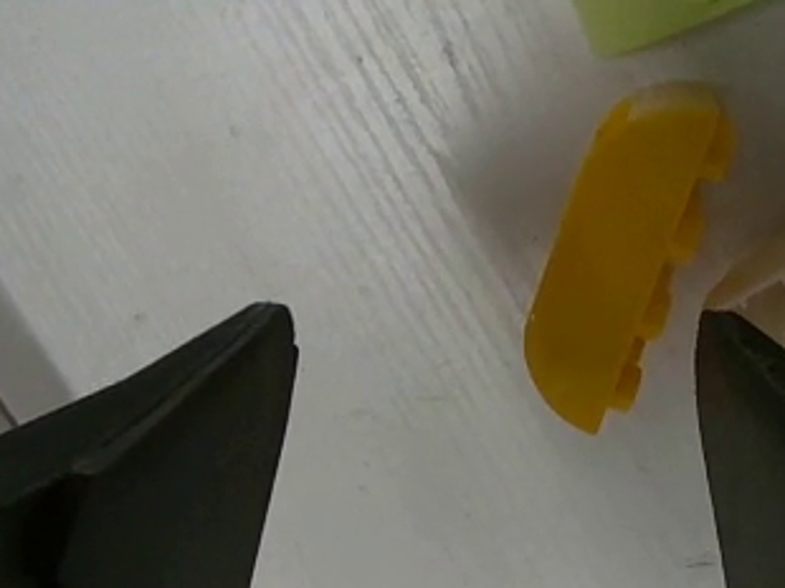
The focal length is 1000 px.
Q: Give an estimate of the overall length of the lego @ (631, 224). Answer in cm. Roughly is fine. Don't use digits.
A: six centimetres
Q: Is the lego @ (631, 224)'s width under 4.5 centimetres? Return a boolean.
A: true
